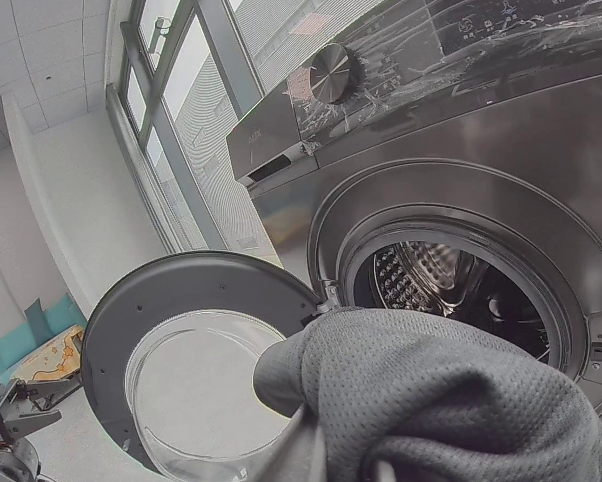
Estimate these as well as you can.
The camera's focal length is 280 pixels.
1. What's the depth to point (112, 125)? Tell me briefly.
Relative to the camera, point (112, 125) sits at a depth of 3354 mm.
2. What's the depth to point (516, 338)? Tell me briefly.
Relative to the camera, point (516, 338) sits at a depth of 378 mm.
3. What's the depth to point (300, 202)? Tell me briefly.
Relative to the camera, point (300, 202) sits at a depth of 404 mm.
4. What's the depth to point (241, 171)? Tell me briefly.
Relative to the camera, point (241, 171) sits at a depth of 470 mm.
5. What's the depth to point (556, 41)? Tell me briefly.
Relative to the camera, point (556, 41) sits at a depth of 109 mm.
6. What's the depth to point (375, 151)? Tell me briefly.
Relative to the camera, point (375, 151) sits at a depth of 270 mm.
